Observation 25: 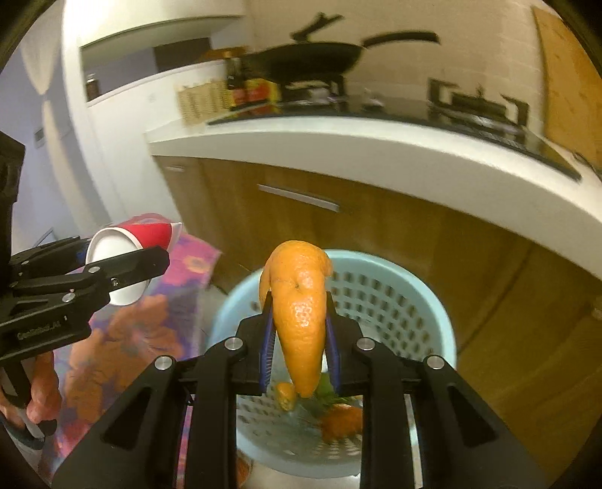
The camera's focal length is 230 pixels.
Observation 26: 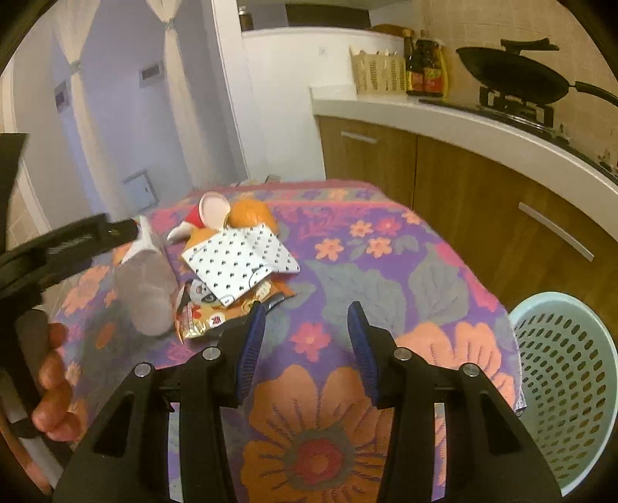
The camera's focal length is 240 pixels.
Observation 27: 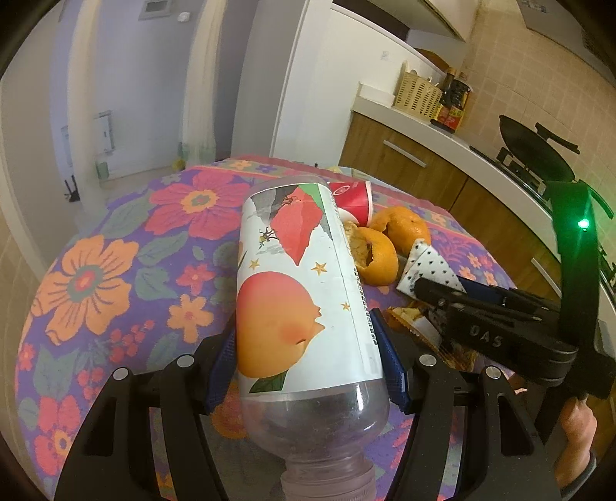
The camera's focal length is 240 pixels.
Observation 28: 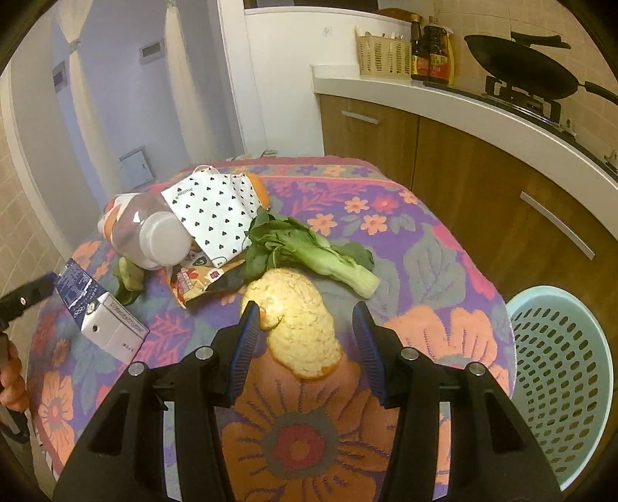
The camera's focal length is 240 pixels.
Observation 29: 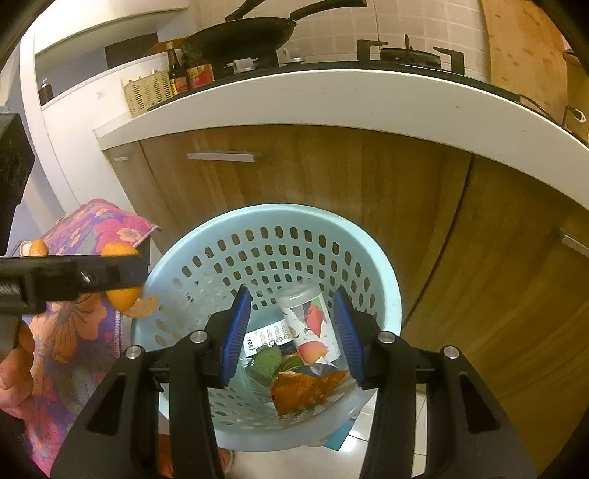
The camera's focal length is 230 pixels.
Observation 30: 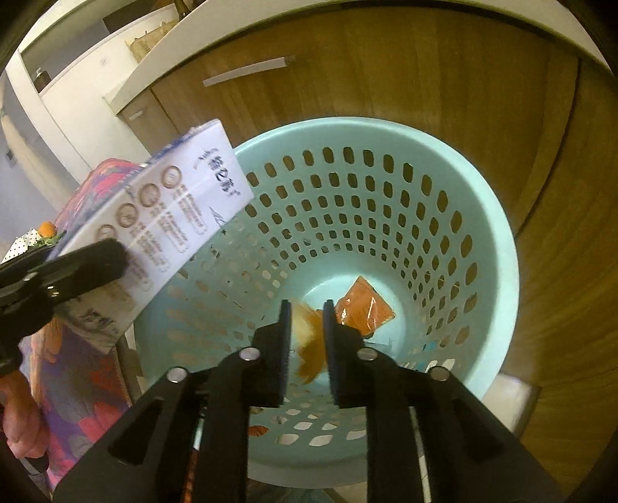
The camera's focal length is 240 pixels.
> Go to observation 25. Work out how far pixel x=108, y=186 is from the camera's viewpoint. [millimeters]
About 586 mm from the camera.
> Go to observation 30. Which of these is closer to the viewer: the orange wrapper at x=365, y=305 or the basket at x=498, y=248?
The basket is closer to the camera.
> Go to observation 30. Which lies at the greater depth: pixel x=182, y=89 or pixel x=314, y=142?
Pixel x=182, y=89 is further away.
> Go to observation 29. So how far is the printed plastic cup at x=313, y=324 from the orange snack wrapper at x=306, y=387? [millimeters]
About 87 mm, straight-line.
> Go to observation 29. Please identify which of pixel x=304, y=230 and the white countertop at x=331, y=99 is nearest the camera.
The white countertop at x=331, y=99 is the nearer one.
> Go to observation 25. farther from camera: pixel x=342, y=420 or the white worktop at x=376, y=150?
Pixel x=342, y=420 is further away.
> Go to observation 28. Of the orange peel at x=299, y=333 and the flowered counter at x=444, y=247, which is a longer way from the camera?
It would be the flowered counter.
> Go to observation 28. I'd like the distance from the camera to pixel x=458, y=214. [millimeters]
362 mm.
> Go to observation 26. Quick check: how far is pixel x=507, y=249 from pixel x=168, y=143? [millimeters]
Roughly 2185 mm.
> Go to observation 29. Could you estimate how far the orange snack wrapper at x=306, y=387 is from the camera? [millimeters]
Roughly 241 mm from the viewpoint.
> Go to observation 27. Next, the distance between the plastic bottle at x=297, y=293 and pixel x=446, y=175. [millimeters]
Roughly 535 mm.
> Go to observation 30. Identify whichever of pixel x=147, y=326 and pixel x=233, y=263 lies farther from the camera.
It's pixel x=233, y=263.
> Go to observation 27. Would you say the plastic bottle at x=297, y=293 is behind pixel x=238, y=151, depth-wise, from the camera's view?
No
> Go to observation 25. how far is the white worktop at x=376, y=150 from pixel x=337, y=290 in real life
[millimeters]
Estimated: 213 mm.
